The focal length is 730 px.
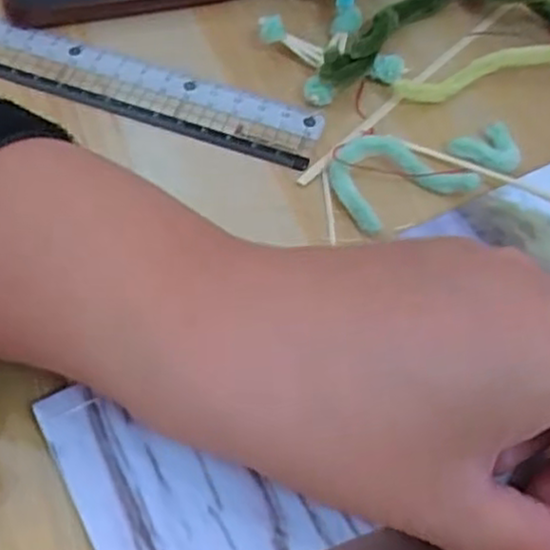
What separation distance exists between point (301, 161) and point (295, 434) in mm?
138

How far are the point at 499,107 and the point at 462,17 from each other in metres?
0.052

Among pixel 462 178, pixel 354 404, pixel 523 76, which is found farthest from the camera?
pixel 523 76

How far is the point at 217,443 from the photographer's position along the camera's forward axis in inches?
6.70

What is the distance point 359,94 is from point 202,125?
0.064 m

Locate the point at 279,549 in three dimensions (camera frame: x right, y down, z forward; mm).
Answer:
(1, 74, 198)

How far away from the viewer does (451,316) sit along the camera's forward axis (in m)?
0.165

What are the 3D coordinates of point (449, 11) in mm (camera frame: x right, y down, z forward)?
(77, -116, 327)

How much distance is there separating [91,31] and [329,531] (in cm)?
21.9

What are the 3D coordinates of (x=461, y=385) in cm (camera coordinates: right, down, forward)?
(4.0, 2.4, 15.9)

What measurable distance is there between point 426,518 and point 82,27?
23.5 centimetres

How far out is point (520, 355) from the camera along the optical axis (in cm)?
16.1

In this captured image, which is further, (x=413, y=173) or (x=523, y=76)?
(x=523, y=76)

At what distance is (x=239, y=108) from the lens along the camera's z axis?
0.284m

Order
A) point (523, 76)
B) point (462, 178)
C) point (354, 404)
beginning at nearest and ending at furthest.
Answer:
point (354, 404) < point (462, 178) < point (523, 76)

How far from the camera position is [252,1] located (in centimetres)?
32.1

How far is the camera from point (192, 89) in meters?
0.286

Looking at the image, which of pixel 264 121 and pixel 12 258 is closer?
pixel 12 258

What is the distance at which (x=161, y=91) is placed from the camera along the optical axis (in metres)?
0.285

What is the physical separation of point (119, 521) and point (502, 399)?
0.345 feet

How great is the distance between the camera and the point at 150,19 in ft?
1.013

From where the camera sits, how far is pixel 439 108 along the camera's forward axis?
29.8cm

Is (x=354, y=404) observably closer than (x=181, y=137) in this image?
Yes
